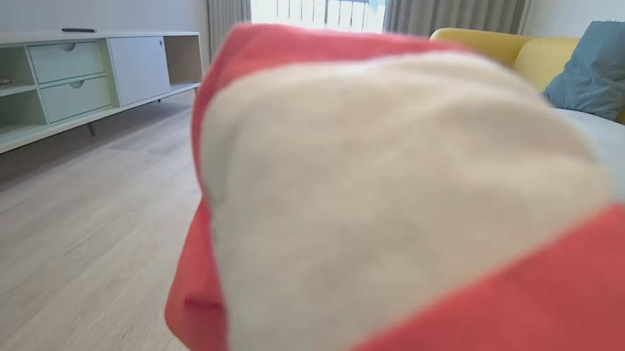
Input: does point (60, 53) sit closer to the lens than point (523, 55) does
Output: Yes.
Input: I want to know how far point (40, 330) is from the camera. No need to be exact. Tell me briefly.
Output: Roughly 72 centimetres.
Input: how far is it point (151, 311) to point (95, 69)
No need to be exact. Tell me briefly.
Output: roughly 131 centimetres
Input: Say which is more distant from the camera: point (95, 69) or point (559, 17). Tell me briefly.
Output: My answer is point (559, 17).
